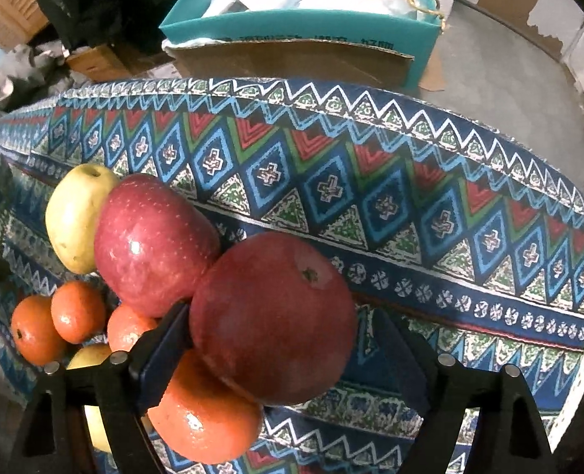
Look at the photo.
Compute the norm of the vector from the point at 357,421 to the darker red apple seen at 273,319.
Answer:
~4.2 in
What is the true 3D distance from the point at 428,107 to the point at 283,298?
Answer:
~5.5 in
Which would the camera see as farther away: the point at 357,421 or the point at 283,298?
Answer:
the point at 357,421
